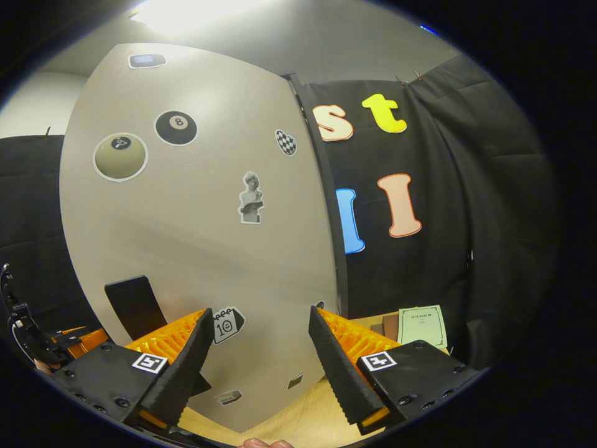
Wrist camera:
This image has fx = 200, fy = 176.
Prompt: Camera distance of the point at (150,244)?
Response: Approximately 11.7 cm

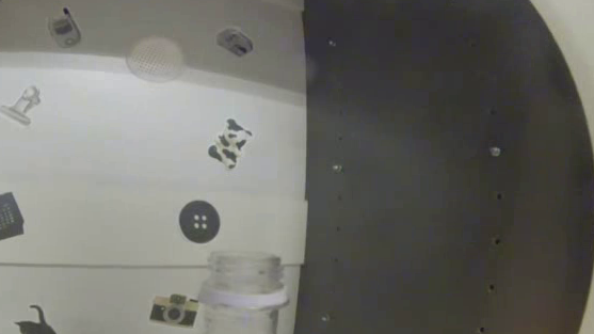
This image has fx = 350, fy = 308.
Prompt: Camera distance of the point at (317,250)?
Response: Approximately 36.1 cm

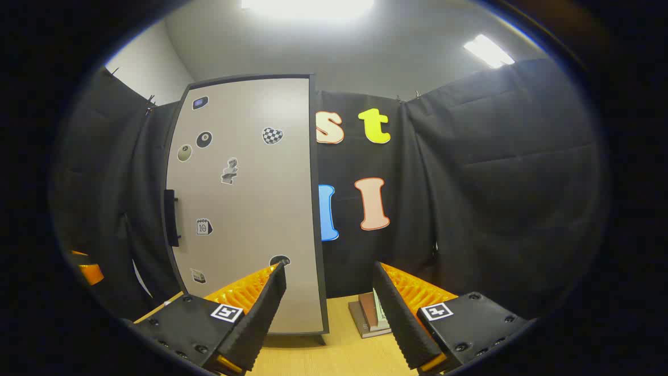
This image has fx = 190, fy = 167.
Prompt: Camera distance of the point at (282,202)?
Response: Approximately 36.8 cm

